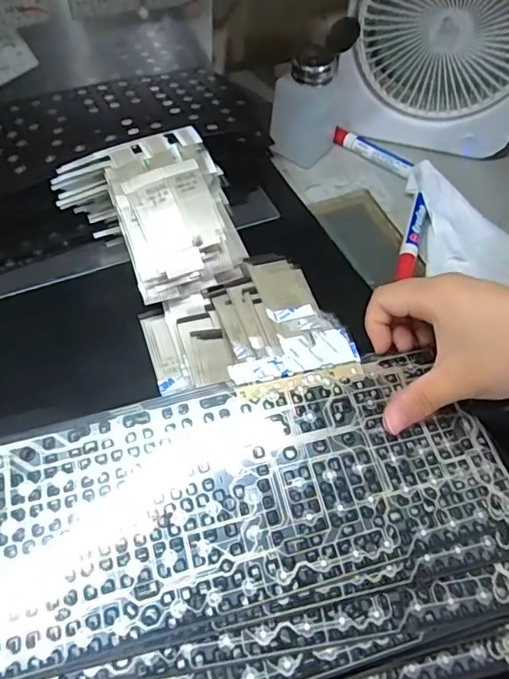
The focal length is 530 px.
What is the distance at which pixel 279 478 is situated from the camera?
30.9cm

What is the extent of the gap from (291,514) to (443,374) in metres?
0.122

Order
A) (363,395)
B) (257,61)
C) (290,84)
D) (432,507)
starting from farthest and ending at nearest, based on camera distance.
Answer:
(257,61), (290,84), (363,395), (432,507)

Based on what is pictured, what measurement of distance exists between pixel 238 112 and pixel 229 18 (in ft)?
0.865

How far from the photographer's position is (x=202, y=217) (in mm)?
392

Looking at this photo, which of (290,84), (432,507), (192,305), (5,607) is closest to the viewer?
(5,607)

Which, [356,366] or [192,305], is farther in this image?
[192,305]

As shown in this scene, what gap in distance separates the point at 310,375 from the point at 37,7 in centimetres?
36.9

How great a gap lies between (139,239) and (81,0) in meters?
0.224

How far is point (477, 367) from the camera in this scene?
31.1cm

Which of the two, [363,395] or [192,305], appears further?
[192,305]

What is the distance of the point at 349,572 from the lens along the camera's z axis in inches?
11.40

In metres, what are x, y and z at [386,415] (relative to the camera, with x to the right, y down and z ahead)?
(0.082, 0.046, 0.324)

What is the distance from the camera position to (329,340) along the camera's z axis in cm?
36.1

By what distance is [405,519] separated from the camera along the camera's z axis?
0.999ft

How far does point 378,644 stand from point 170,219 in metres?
0.297

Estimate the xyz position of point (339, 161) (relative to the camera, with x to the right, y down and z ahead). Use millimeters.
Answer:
(91, -190, 557)

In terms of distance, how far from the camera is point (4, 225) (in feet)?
1.402

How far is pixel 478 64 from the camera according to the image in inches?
19.51

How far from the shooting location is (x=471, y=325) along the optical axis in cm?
30.7

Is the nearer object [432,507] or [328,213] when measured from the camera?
[432,507]

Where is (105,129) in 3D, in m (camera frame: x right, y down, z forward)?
(-0.122, -0.172, 0.428)

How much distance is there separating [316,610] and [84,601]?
121 millimetres
